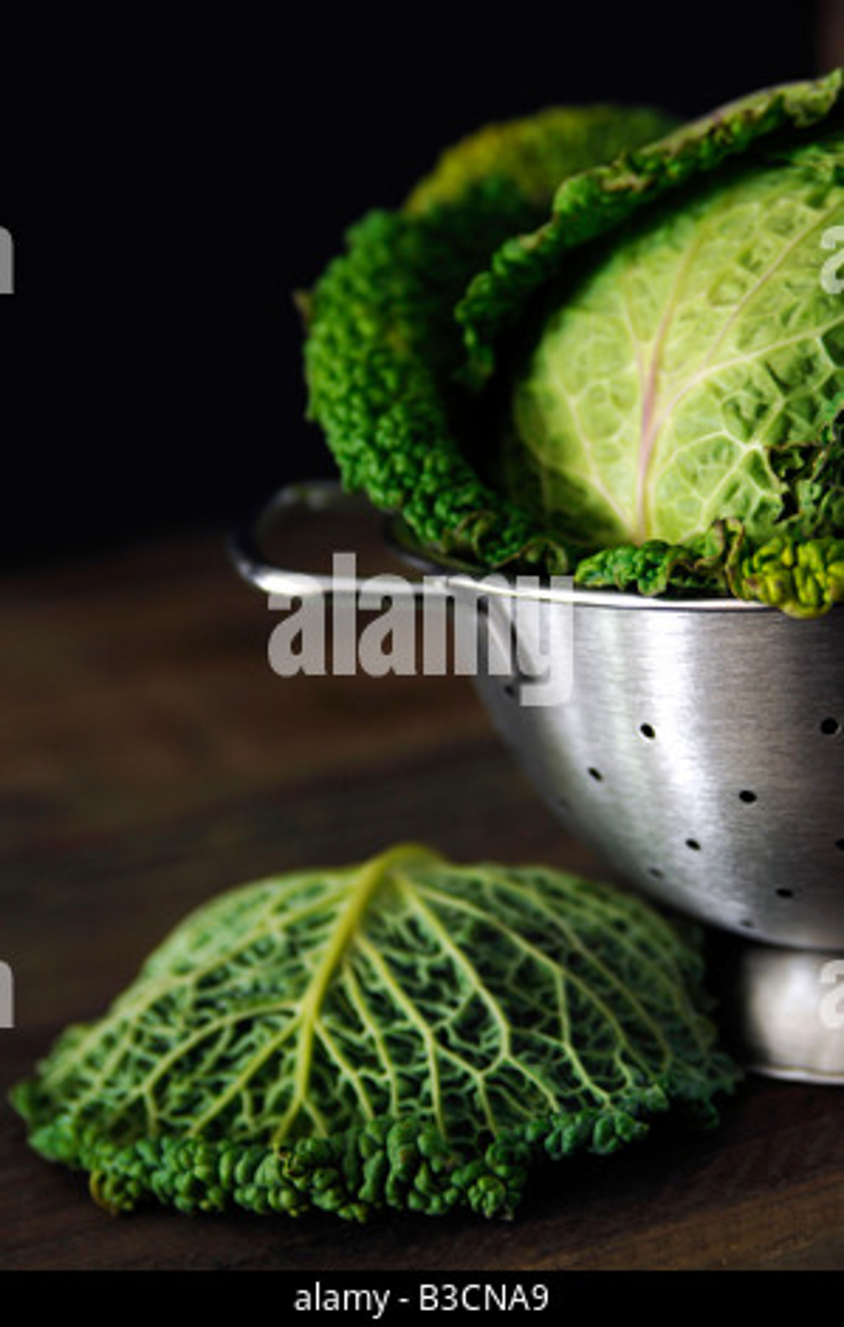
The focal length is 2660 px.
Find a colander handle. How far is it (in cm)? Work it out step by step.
Position in the image: (289, 577)
Opposite edges: (235, 529), (430, 585)
Size in pixels = √((430 − 235)² + (585 − 529)²) = 203 px
Physical size ≈ 5.5 cm
Distance = focal length × physical size / size in pixels = 2660 × 5.5 / 203 = 72.1 cm
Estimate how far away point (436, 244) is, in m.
0.753
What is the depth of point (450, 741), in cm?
95.8
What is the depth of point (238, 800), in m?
0.918
